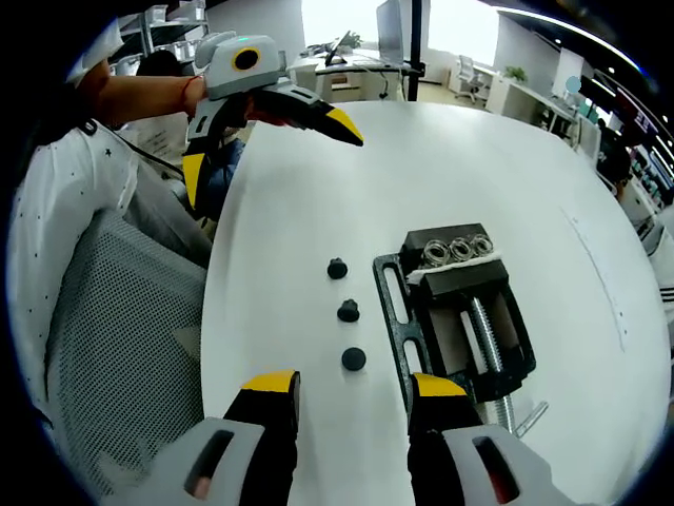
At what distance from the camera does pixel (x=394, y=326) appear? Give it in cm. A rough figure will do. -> Close to 18cm.
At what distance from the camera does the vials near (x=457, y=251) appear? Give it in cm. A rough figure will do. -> Close to 16cm.
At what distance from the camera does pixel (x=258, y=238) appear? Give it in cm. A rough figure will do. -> Close to 24cm.
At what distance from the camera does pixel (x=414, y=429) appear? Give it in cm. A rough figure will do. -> Close to 6cm.
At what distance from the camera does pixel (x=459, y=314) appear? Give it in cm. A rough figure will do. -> Close to 16cm.
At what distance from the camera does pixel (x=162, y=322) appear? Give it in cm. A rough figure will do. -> Close to 17cm.
